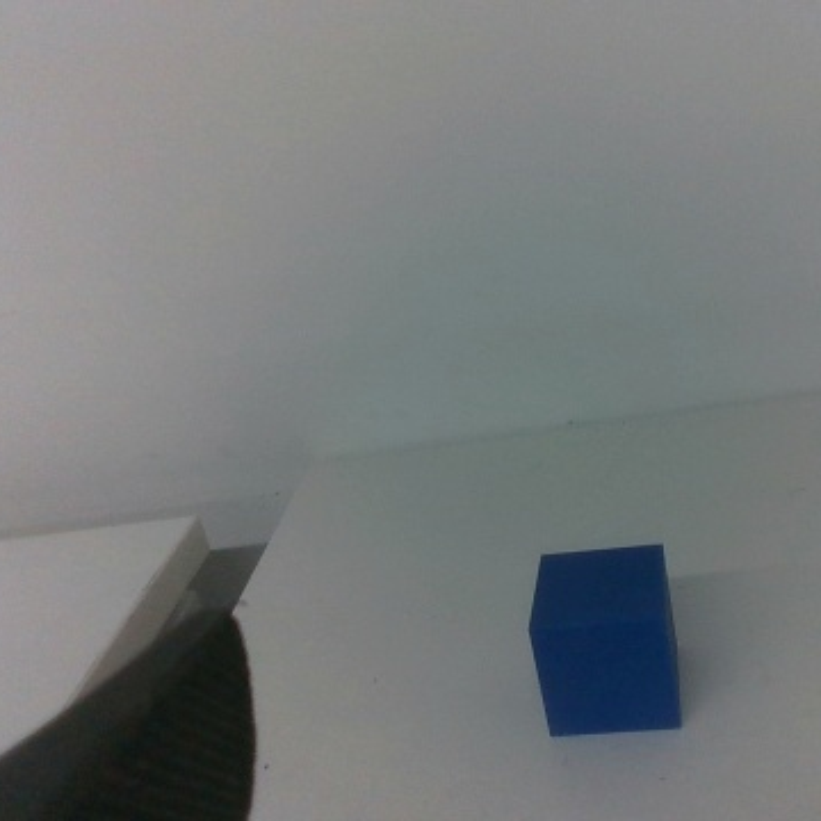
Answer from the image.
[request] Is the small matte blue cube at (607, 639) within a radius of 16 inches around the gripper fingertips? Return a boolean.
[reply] True
